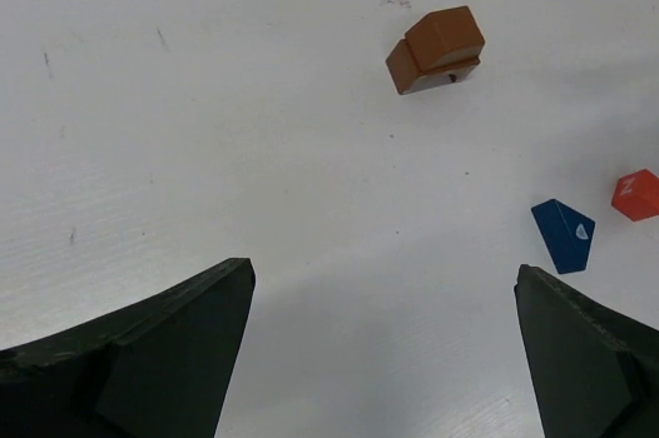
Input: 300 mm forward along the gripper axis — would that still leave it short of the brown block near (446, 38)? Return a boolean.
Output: False
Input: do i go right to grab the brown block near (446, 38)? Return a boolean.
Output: True
